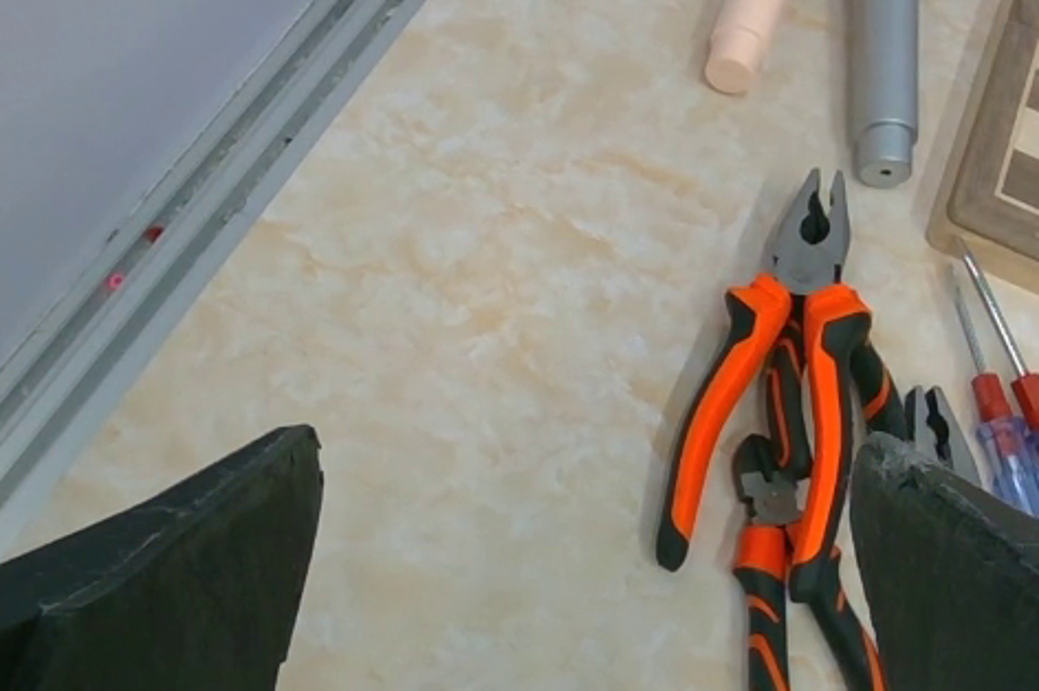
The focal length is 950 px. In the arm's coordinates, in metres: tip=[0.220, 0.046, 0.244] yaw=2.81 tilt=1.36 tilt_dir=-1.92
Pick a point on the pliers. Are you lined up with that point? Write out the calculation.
Pliers: at (797, 311)
Going straight down, the gripper lands at: (497, 680)
Gap right in the picture ≈ 0.121 m
Gap up in the picture ≈ 0.150 m
Picture right, in the arm's axes = (cos(yaw), sin(yaw)) = (cos(2.81), sin(2.81)) = (-0.946, 0.326)
Picture up, in the arm's axes = (-sin(yaw), cos(yaw)) = (-0.326, -0.946)
Move = gap right × picture right + gap up × picture up = 0.121 × (-0.946, 0.326) + 0.150 × (-0.326, -0.946) = (-0.163, -0.102) m
Target = tip + move = (0.220, 0.046) + (-0.163, -0.102) = (0.057, -0.056) m
Distance to move = √((-0.163)² + (-0.102)²) = 0.192 m
Lined up (within 0.02 m)? 0.192 ≥ 0.02, so no
